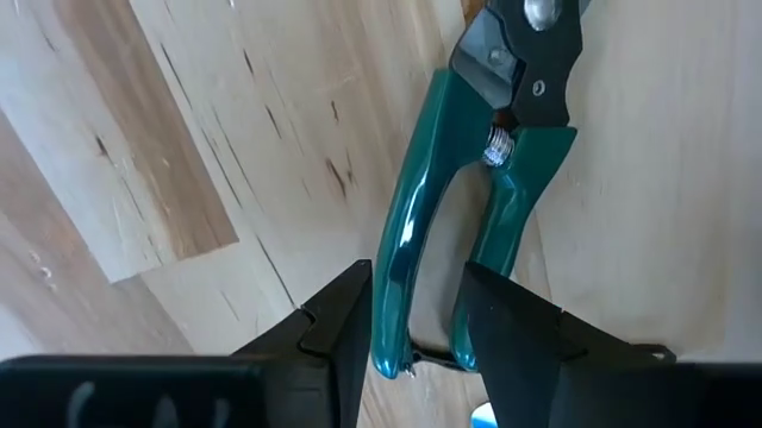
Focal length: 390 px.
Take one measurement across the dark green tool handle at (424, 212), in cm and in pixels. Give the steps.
True size ≈ 9.0 cm
Edge pixels: (374, 364), (467, 84)
Size in the image = sqrt((467 - 374)^2 + (364 - 84)^2) = 295 px
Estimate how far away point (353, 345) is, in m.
0.081
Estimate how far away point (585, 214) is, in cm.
14.1
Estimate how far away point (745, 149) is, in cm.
14.2
